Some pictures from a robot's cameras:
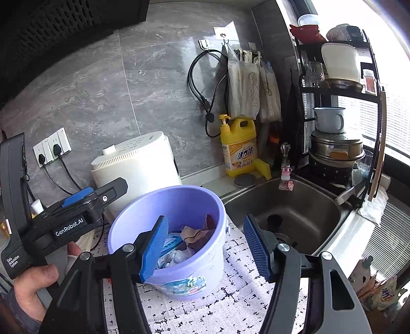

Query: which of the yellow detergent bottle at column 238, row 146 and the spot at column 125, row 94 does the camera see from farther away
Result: the yellow detergent bottle at column 238, row 146
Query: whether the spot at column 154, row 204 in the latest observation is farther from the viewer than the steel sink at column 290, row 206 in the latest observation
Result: no
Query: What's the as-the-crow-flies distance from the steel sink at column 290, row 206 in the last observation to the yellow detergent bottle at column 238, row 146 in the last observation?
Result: 312 millimeters
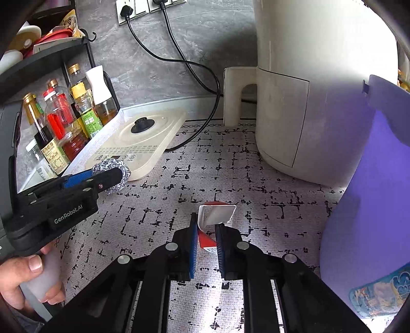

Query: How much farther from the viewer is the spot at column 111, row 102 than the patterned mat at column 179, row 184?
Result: 110 millimeters
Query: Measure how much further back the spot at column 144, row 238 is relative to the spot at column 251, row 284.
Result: 117 millimeters
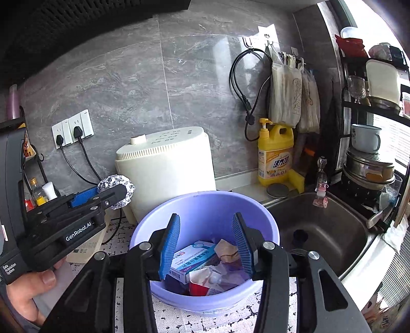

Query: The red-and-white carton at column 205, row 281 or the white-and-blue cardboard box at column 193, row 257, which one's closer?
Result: the red-and-white carton
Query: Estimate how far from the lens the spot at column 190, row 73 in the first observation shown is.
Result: 466 millimeters
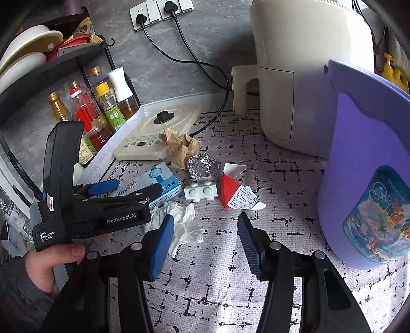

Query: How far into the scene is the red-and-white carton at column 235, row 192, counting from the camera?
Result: 180 millimeters
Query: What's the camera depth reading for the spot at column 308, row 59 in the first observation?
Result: 353 millimeters
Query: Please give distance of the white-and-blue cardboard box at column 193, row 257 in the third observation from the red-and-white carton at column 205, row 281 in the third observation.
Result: 65 millimeters
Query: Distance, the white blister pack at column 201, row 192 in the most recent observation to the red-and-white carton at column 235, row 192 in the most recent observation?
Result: 42 millimeters
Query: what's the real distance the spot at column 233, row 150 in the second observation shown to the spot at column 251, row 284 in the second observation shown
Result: 230 millimeters
